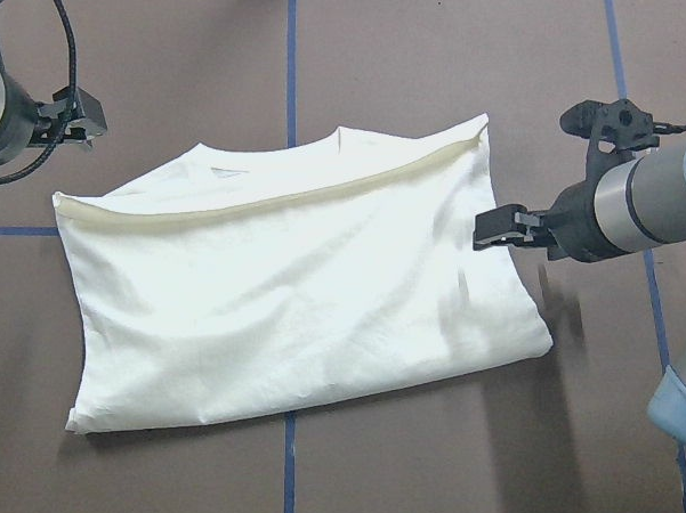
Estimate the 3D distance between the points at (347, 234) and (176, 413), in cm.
27.4
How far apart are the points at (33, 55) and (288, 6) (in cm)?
32.2
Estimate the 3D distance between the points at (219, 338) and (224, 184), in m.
0.187
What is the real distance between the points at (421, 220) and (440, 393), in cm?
19.3
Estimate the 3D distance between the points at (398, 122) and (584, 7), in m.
0.303
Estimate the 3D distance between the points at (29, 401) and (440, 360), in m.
0.426
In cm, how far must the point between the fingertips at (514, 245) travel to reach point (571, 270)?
8.7
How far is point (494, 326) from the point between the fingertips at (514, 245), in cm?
9.2
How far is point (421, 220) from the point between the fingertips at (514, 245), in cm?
10.4
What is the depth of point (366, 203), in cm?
89.8
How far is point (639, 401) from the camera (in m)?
0.830
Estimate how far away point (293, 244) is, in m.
0.876
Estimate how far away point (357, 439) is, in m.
0.816
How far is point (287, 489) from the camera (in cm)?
79.4
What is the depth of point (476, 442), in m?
0.818
